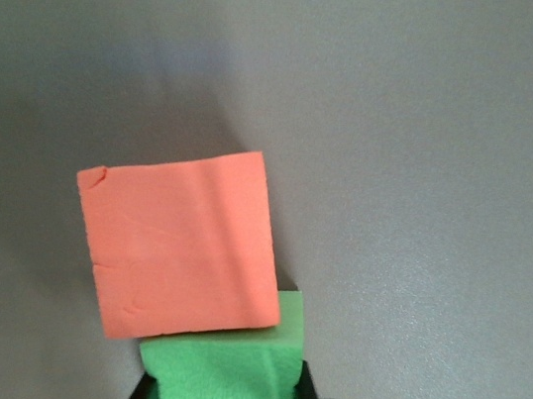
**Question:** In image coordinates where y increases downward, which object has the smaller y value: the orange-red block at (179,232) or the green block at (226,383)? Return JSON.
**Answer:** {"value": "the orange-red block"}

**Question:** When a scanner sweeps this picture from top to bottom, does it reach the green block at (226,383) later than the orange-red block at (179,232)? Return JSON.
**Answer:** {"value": "yes"}

